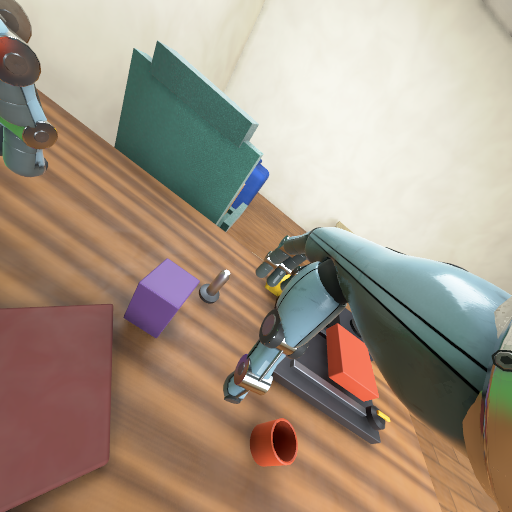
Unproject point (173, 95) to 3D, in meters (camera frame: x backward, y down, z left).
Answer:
(-0.541, -0.433, 0.223)

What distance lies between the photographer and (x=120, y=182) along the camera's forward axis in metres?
0.48

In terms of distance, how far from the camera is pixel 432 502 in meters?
0.42

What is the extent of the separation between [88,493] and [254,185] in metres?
2.07

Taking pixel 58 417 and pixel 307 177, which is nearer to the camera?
pixel 58 417

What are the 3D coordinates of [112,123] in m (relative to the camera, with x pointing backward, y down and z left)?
(-1.476, -0.976, 1.057)

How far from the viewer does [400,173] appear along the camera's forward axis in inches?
99.66

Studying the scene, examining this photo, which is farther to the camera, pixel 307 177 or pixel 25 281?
pixel 307 177

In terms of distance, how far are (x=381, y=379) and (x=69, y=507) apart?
69.2cm

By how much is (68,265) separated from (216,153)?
0.46m

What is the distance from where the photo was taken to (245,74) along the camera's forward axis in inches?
94.59

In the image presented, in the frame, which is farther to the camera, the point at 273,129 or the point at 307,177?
the point at 307,177

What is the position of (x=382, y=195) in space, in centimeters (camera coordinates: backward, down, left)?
(-270.6, -81.7, -170.8)

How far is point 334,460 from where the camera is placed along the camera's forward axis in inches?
14.03

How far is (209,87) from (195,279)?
1.645ft

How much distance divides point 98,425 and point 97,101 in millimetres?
1794

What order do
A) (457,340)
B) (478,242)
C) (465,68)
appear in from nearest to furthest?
1. (457,340)
2. (465,68)
3. (478,242)

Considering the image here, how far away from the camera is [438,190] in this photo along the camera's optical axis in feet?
8.29

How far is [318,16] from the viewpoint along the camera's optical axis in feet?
6.64

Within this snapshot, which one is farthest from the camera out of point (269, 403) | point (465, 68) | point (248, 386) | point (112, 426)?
point (465, 68)

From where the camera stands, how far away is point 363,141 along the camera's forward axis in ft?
8.06

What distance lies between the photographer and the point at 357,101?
2.28 meters

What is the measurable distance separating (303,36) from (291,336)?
314.6cm
